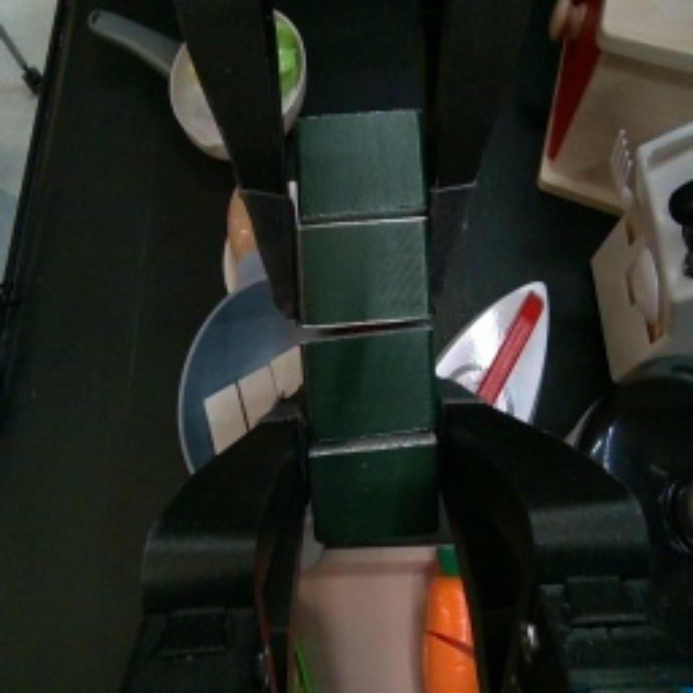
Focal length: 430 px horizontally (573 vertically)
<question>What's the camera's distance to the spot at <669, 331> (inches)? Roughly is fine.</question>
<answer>9</answer>
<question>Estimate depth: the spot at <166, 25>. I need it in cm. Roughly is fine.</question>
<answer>44</answer>
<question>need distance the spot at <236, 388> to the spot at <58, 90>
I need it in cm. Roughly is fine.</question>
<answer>34</answer>
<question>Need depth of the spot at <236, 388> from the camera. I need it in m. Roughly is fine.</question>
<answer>0.28</answer>
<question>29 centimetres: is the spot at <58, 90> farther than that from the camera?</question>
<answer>yes</answer>
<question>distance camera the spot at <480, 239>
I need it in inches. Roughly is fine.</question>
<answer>13</answer>
